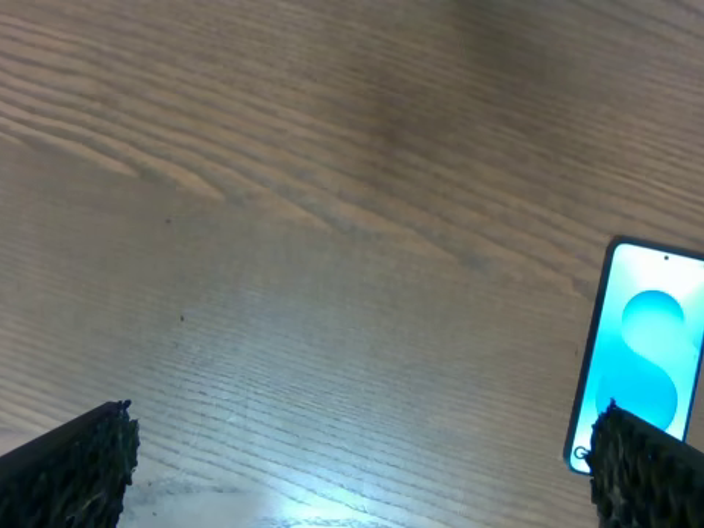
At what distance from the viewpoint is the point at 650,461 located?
77mm

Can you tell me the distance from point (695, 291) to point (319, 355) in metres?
0.255

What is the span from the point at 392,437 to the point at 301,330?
0.093m

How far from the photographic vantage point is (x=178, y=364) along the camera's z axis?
315mm

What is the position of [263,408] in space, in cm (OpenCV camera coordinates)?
(-5.8, 9.5, 31.5)

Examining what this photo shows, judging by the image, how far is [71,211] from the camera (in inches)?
12.48

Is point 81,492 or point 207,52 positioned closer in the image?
point 81,492

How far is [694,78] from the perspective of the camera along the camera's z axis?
1.055ft

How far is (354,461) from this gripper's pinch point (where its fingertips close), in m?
0.240

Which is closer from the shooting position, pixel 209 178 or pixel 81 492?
pixel 81 492

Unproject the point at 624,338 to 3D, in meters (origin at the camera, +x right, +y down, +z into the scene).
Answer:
(0.181, 0.049, 0.309)

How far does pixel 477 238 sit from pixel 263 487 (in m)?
0.218

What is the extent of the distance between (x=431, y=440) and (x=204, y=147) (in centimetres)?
24.7

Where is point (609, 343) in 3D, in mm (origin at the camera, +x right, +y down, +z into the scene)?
(171, 53, 310)

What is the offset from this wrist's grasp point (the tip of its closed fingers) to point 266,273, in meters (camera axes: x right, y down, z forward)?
(-0.059, -0.028, 0.222)

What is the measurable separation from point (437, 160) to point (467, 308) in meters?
0.101

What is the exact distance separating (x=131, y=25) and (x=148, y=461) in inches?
11.36

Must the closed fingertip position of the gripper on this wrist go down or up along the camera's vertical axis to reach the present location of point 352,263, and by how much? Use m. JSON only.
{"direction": "up", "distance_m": 0.034}

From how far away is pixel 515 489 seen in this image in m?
0.315

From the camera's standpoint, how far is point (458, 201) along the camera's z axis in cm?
31.9

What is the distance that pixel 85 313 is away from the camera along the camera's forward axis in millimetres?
316

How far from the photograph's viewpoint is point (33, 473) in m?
0.068

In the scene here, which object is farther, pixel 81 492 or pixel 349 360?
pixel 349 360

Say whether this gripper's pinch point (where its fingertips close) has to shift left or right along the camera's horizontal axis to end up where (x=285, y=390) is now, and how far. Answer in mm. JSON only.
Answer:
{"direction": "left", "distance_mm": 46}

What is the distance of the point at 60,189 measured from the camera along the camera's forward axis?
0.317 metres
